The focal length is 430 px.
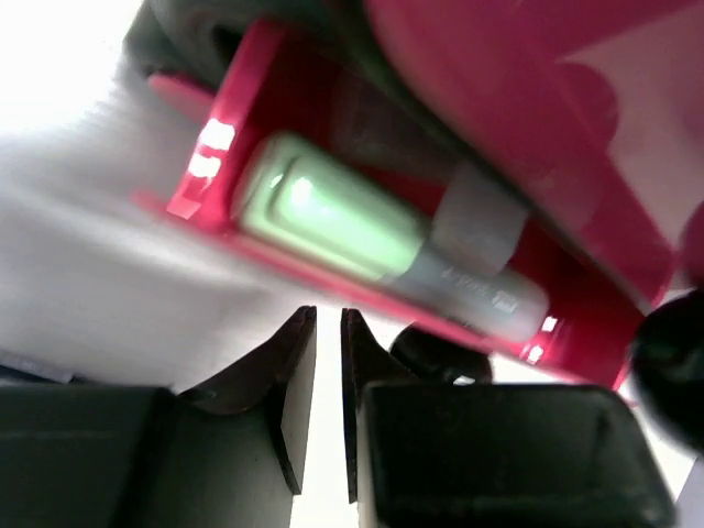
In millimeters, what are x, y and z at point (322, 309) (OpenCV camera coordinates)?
(-10, 20, 210)

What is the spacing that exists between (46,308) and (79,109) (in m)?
0.07

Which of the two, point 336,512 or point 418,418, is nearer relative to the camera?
point 418,418

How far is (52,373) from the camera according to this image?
153 millimetres

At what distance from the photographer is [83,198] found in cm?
14.8

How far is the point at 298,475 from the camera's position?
0.347ft

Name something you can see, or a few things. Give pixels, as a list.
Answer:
- black knob (440, 350)
- mint marker (330, 215)
- grey marker (480, 287)
- open drawer (237, 105)

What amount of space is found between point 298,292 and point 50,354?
0.326 feet

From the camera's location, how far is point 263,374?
87 mm

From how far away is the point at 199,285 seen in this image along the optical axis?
177mm

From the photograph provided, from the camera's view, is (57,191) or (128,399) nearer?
(128,399)

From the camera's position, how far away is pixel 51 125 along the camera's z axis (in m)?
0.14

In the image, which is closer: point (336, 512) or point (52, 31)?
point (52, 31)

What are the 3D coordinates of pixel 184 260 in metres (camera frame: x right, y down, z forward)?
(-0.063, -0.003, 0.171)

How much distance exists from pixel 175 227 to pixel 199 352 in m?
0.06

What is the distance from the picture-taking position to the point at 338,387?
228 millimetres

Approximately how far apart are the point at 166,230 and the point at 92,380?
0.06 meters

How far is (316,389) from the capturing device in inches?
8.70
